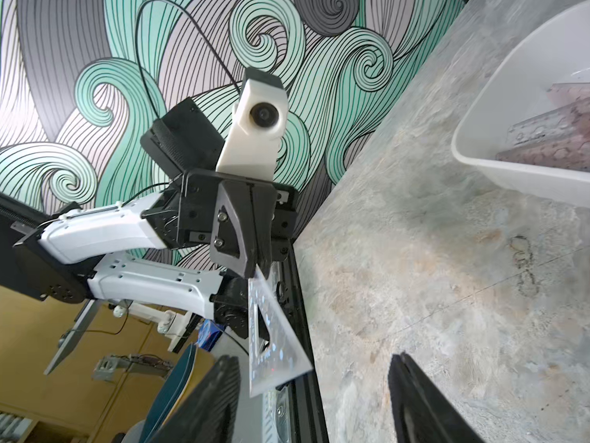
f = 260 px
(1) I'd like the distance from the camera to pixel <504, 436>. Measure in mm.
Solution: That's 175 millimetres.
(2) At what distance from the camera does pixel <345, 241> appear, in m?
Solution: About 0.482 metres.
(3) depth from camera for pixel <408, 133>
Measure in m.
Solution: Estimated at 0.469 metres.
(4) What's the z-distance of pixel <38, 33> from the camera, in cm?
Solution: Close to 54.6 centimetres.
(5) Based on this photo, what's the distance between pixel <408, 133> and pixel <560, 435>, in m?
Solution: Straight line: 0.420 metres.
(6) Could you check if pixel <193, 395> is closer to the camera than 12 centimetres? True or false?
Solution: true
